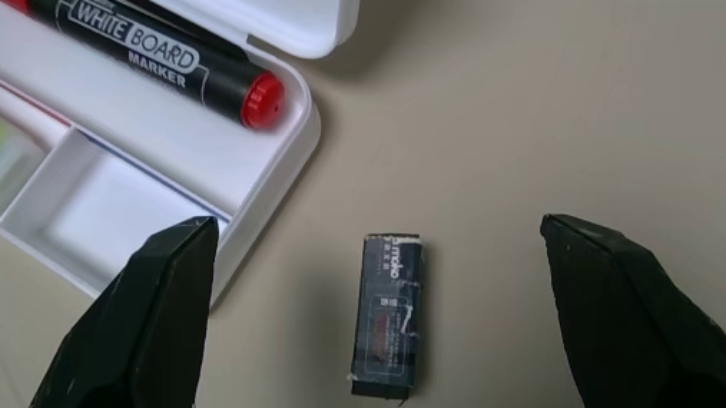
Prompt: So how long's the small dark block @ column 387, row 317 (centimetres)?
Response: Approximately 4.1 centimetres

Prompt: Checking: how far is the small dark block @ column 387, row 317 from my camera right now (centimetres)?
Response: Approximately 14.4 centimetres

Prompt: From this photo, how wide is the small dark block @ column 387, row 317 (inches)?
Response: Approximately 0.6 inches

